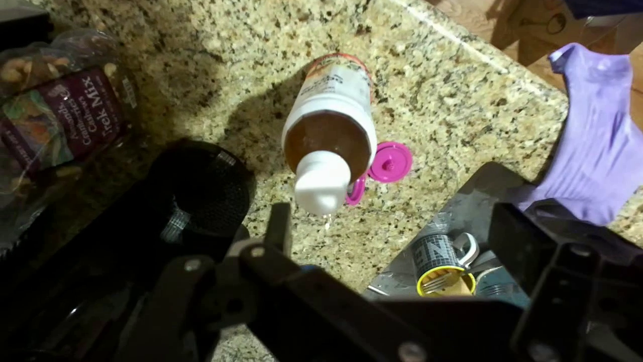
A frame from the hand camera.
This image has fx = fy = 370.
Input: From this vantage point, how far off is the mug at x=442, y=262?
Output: Approximately 60.9 cm
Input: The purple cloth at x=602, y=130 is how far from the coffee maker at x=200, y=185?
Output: Approximately 43.3 cm
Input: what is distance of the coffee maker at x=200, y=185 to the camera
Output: Approximately 42.0 cm
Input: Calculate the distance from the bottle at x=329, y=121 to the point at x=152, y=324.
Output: Approximately 15.6 cm
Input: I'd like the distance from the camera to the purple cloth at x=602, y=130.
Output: Approximately 38.0 cm
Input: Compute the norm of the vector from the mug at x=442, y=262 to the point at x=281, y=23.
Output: Approximately 44.9 cm
